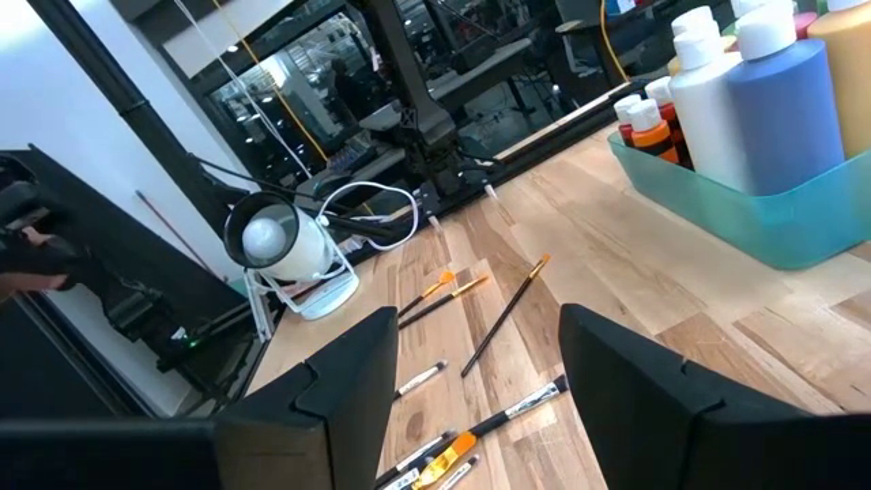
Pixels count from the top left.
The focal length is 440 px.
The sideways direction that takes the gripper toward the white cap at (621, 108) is right.
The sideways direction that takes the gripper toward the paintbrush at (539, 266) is right.
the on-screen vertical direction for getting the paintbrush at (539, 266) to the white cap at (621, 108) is up
